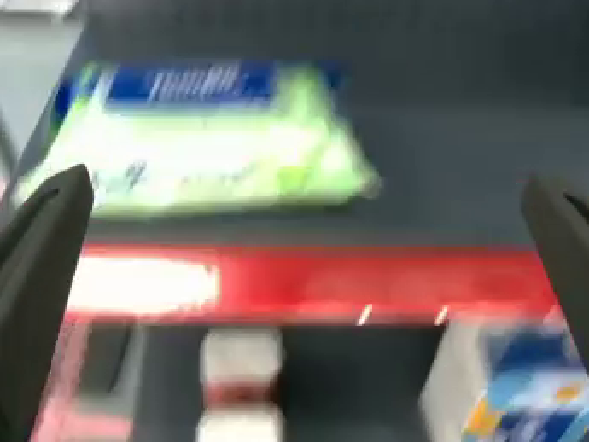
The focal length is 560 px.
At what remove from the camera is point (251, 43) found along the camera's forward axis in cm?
50.4

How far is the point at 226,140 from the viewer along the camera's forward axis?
0.987 feet

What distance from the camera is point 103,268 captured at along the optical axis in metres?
0.310

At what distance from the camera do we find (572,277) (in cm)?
10.7

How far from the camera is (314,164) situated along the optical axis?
1.014 ft

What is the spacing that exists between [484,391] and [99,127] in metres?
0.423

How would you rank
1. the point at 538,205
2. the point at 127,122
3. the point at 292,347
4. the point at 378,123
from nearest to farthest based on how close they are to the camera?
the point at 538,205 < the point at 127,122 < the point at 378,123 < the point at 292,347

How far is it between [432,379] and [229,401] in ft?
0.807

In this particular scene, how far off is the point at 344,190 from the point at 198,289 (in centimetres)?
9.9

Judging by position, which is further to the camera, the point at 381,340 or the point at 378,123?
the point at 381,340

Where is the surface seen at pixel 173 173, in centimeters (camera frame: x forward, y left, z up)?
(30.9, 6.8, 2.7)

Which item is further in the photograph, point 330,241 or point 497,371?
point 497,371

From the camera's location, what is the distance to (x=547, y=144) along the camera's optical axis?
0.406 m

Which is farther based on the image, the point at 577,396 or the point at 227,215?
the point at 577,396

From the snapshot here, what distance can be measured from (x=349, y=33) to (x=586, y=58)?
0.212 meters

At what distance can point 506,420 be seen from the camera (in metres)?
0.575

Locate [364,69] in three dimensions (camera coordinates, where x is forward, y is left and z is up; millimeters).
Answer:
(477, -58, 129)

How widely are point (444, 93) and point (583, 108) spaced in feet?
0.348

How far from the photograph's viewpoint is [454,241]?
32.7 cm

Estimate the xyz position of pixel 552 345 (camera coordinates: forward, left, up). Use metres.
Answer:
(0.544, -0.243, -0.118)

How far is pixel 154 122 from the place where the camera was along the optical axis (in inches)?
11.83

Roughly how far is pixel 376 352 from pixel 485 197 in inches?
17.91

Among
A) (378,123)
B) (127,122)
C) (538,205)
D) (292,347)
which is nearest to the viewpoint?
(538,205)
